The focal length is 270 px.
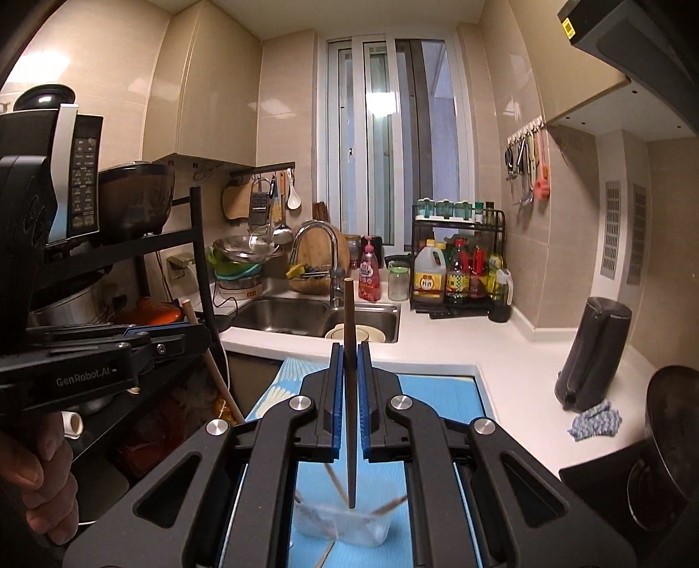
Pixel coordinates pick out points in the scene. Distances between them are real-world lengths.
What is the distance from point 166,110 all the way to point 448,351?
4.266 feet

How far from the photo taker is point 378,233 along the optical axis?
52.67 inches

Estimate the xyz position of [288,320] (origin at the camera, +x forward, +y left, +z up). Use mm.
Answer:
(1267, 292, -165)

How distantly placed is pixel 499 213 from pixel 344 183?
773mm

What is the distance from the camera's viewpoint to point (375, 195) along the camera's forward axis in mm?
1292

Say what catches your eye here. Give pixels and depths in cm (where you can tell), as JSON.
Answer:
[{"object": "clear plastic container", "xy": [345, 528]}, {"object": "white counter", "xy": [502, 349], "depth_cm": 72.5}]

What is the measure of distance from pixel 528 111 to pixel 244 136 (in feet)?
4.049

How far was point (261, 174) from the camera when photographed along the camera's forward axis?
124.9 centimetres

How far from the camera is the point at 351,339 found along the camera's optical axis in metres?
0.121

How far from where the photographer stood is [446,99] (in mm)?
1048

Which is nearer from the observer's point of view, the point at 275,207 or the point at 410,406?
the point at 410,406

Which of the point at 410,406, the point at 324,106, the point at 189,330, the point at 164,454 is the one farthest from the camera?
the point at 324,106

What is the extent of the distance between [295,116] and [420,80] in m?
0.675

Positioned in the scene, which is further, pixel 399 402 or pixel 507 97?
pixel 507 97

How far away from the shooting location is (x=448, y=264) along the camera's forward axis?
1041 mm

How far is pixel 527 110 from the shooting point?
2.046ft

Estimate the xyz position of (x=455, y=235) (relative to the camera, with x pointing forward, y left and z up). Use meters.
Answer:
(1.078, -0.453, 0.219)

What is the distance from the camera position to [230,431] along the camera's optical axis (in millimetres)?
64
